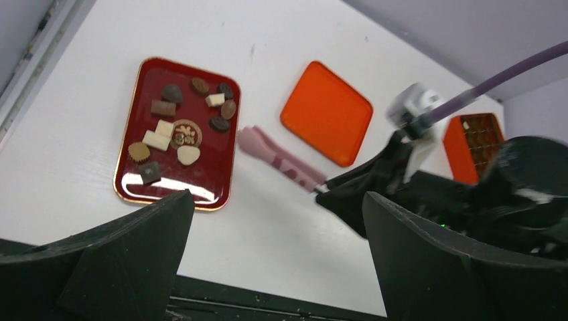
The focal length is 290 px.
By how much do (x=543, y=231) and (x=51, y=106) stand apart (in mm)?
577

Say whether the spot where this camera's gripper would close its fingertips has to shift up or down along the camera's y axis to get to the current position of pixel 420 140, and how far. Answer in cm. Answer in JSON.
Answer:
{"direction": "up", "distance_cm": 3.6}

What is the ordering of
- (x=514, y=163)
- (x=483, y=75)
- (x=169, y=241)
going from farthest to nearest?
(x=483, y=75), (x=514, y=163), (x=169, y=241)

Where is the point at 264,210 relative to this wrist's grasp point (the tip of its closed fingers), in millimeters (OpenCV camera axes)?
(-36, 66, 361)

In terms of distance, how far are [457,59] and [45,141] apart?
100.4cm

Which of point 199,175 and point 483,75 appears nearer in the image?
point 199,175

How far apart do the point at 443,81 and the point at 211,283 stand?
809mm

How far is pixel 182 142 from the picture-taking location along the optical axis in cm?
47.2

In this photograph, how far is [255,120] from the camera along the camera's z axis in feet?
1.783

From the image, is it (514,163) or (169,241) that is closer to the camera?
(169,241)

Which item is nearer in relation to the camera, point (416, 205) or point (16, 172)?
point (416, 205)

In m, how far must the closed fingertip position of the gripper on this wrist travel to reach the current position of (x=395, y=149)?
0.178

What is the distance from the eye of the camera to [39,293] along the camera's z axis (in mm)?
58

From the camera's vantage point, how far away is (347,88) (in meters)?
0.660

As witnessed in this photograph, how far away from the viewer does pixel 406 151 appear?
0.263 meters

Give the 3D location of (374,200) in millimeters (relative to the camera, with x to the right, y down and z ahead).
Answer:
(39, 16, 130)

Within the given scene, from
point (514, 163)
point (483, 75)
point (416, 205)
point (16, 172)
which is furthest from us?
point (483, 75)

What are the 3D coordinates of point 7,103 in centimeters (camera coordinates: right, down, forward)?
(-39.5, -8.5, 40.5)

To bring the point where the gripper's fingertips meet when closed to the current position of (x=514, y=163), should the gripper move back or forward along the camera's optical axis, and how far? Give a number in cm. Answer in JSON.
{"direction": "forward", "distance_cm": 5.3}

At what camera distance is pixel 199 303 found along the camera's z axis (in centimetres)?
43.4

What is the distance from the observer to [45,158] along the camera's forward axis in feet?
1.285

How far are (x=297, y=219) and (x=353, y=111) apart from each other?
28.2cm

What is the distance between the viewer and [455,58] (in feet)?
2.821

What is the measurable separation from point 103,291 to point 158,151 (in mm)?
408

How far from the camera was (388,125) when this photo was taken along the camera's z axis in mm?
696

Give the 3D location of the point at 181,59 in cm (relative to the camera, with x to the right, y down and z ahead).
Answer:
(-18.7, -18.5, 50.9)

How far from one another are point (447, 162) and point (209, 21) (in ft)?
2.182
